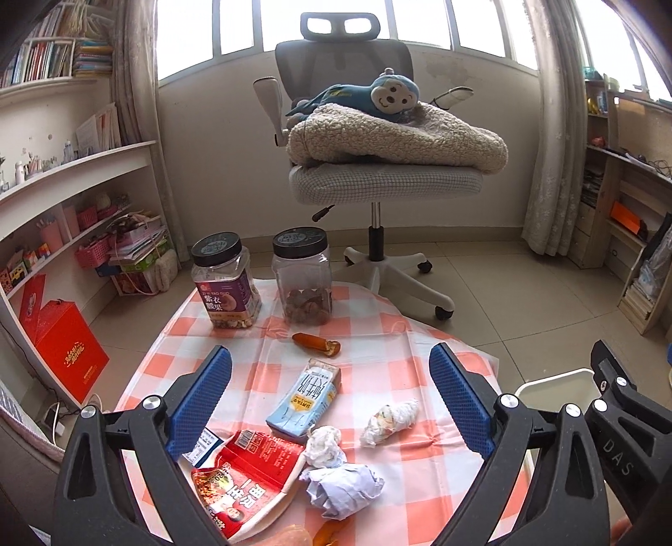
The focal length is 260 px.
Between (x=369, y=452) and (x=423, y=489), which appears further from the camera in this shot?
(x=369, y=452)

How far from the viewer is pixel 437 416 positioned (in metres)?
0.290

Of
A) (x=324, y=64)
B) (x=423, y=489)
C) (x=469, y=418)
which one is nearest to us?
(x=469, y=418)

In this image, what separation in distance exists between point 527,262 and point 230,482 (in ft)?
4.877

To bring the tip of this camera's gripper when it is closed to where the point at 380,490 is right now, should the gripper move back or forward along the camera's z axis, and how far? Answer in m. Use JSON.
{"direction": "forward", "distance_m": 0.072}

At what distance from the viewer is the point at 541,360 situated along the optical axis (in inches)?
23.45

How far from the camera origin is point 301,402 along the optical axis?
303 mm

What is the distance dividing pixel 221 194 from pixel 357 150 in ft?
3.236

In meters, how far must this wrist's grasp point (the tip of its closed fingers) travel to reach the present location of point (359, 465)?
0.163

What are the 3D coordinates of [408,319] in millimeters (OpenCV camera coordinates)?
(144, 78, 466)

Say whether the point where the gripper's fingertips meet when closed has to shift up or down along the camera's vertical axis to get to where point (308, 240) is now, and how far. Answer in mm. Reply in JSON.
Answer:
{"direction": "up", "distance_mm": 96}

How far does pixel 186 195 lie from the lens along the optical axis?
1.205 m

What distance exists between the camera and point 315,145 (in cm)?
46.9

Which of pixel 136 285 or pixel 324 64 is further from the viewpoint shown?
pixel 136 285

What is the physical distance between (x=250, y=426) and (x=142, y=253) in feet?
3.570

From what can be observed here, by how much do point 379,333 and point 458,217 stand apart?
3.703 ft

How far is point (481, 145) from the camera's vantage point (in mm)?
476

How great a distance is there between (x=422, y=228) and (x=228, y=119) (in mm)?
1151

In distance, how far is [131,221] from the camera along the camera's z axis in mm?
953

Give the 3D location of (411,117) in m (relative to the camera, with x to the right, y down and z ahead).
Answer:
(0.206, -0.410, 0.544)

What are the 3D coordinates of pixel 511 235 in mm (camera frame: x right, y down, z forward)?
(1091, -257, 1273)

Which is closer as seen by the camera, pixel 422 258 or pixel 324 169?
pixel 324 169

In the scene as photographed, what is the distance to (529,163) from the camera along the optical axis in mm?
1056

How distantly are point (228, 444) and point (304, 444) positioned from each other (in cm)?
9.2

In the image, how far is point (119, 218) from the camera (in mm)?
940

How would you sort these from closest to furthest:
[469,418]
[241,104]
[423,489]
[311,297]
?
[469,418]
[423,489]
[311,297]
[241,104]

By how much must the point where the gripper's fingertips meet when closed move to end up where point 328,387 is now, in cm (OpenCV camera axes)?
(-0.3, 10.9, 19.1)
